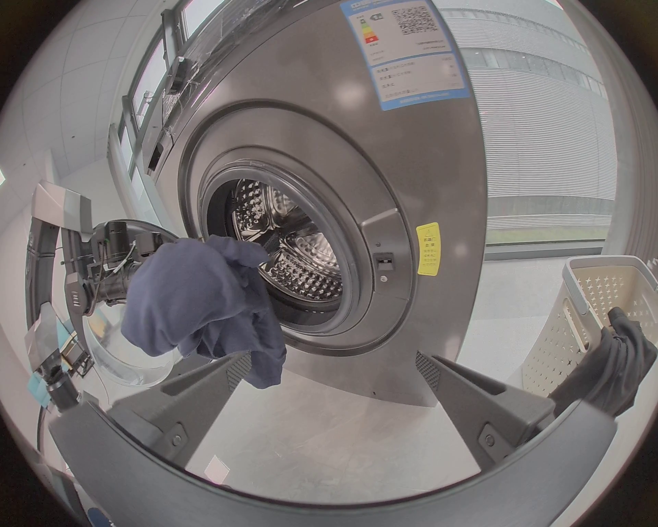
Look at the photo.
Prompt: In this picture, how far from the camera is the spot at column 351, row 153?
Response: Maybe 14cm.

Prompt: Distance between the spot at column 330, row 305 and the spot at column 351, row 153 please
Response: About 29cm.

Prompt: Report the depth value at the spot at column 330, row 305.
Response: Close to 36cm.

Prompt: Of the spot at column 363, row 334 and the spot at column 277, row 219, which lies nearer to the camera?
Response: Going with the spot at column 363, row 334.

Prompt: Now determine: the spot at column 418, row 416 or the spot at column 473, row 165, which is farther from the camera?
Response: The more distant is the spot at column 418, row 416.

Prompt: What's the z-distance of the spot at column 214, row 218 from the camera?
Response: The spot at column 214, row 218 sits about 30cm away.

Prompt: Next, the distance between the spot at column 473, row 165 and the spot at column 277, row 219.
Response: Looks like 59cm.

